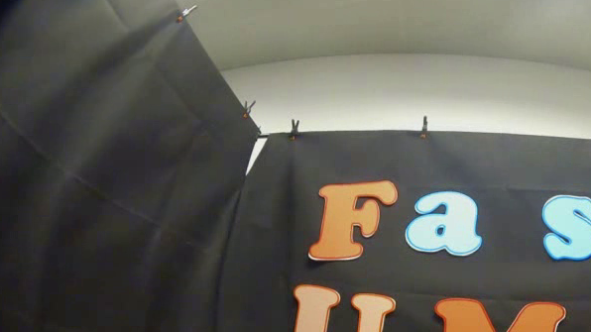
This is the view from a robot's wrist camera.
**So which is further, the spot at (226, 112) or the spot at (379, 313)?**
spot at (226, 112)

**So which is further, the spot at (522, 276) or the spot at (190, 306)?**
spot at (190, 306)

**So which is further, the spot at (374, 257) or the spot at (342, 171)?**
spot at (342, 171)

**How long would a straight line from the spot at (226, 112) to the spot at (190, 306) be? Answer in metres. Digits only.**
0.714

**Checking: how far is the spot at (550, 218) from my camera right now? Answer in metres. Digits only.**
0.591

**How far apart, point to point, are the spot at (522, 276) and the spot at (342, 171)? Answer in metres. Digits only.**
0.640

